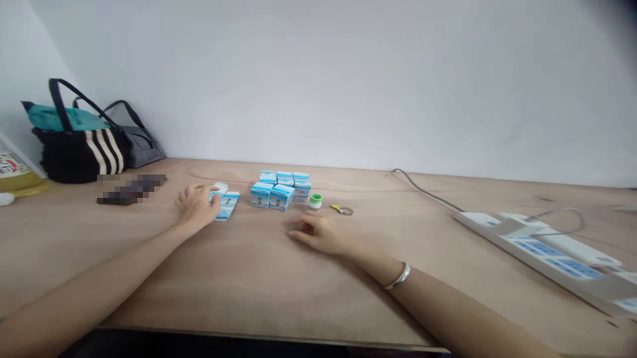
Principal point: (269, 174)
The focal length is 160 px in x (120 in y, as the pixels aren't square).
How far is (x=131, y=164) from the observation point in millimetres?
562

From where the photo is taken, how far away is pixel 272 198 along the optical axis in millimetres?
385

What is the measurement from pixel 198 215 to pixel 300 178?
27.4 cm

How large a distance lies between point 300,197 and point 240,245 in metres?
0.212

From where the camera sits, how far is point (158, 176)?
20.02 inches

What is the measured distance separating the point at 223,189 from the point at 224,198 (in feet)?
0.175

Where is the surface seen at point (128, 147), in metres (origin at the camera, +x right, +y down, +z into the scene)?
(-0.473, -0.122, 0.532)

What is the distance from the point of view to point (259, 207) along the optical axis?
0.407 meters

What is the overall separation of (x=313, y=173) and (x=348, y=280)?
464 millimetres

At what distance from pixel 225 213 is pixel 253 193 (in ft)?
0.286

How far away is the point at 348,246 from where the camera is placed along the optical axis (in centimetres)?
24.7

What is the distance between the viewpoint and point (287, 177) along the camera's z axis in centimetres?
43.5

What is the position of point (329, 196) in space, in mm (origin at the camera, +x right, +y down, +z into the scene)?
(175, 81, 469)

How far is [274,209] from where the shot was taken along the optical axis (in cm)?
40.1

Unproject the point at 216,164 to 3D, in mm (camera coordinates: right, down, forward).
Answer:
(-225, -63, 670)

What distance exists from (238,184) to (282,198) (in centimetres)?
19.0

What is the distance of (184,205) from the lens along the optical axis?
317 millimetres

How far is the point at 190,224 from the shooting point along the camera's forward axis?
0.285 m
